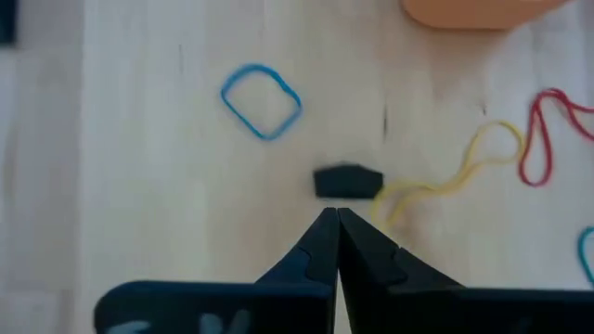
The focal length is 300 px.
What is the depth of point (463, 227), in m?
0.241
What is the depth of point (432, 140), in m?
0.246
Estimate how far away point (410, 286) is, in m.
0.056
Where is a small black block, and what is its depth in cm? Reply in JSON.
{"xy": [343, 181], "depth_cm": 22.9}
